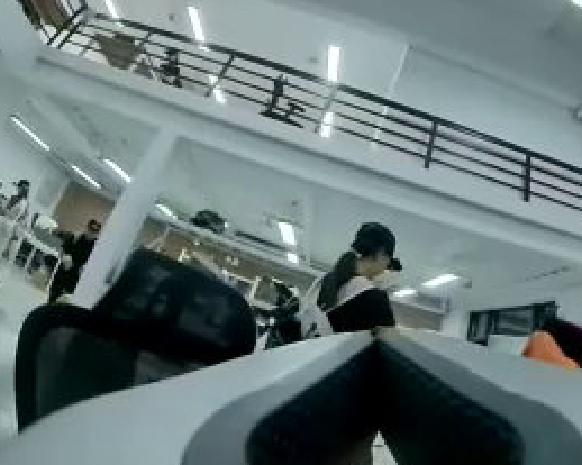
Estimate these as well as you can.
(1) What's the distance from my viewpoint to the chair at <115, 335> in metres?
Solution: 0.61 m
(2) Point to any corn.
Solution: No corn in view, so I can't say.
